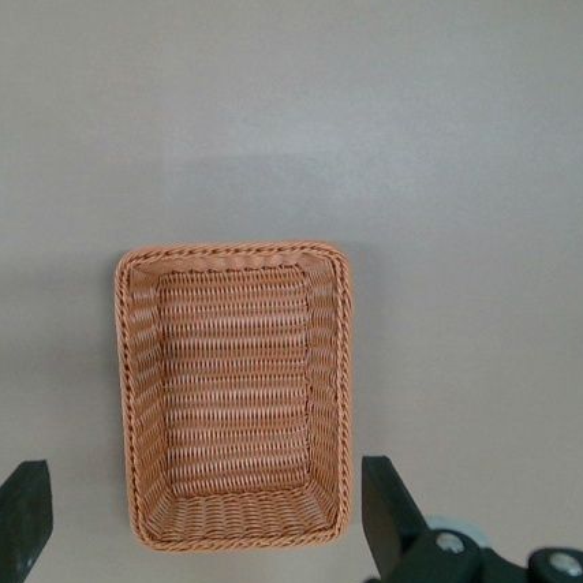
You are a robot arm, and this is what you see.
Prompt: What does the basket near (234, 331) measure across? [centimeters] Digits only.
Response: 23.8

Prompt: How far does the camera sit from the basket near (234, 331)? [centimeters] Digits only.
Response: 60.7

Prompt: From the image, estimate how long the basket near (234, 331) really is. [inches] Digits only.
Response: 13.2

